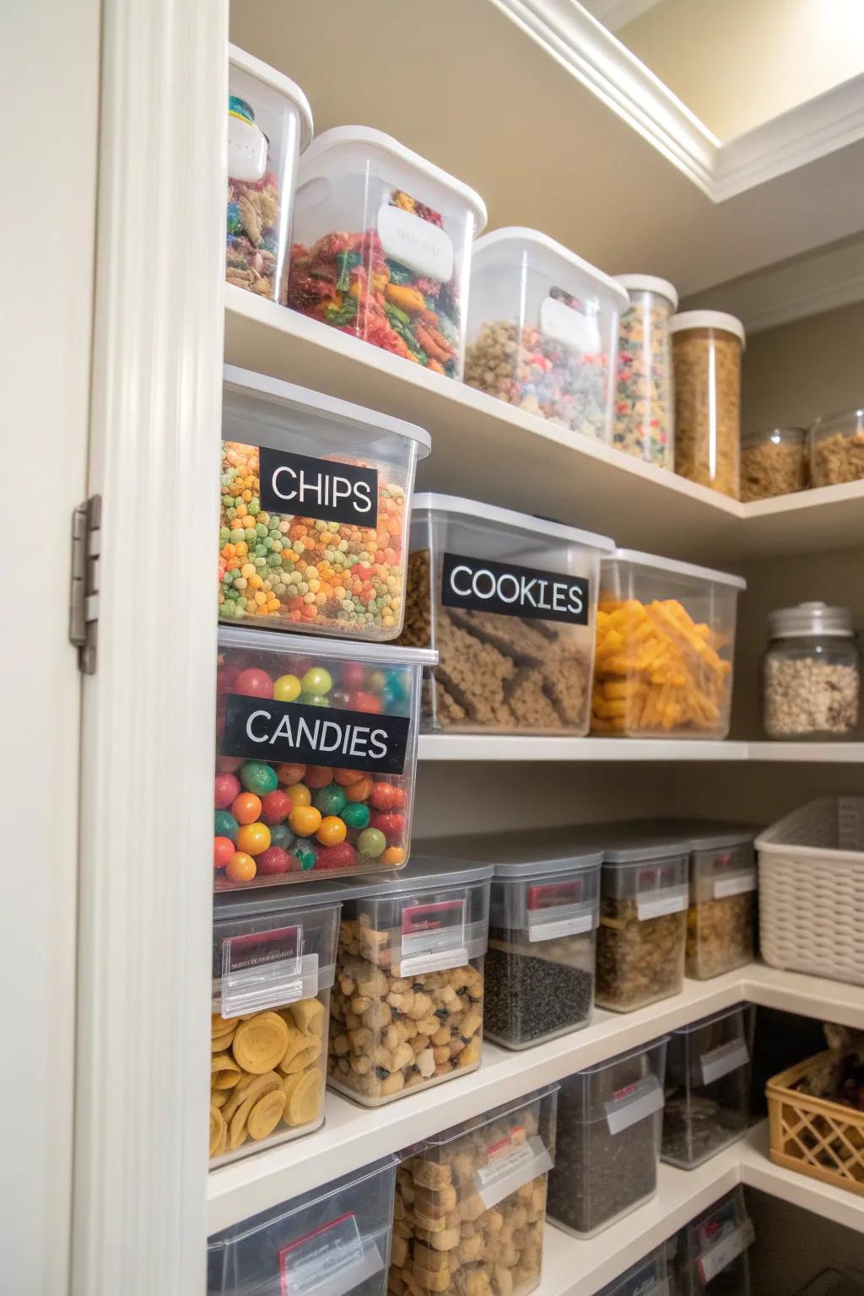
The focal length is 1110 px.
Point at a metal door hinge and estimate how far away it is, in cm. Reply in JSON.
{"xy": [86, 580], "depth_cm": 61.7}
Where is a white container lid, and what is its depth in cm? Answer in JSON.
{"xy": [508, 520], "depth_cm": 90.0}
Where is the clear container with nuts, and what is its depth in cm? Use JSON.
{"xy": [408, 980], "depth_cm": 80.6}
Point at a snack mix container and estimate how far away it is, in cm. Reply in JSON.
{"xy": [270, 1017], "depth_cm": 71.7}
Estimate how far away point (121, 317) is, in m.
0.622
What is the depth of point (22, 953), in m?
0.596
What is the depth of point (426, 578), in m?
0.854
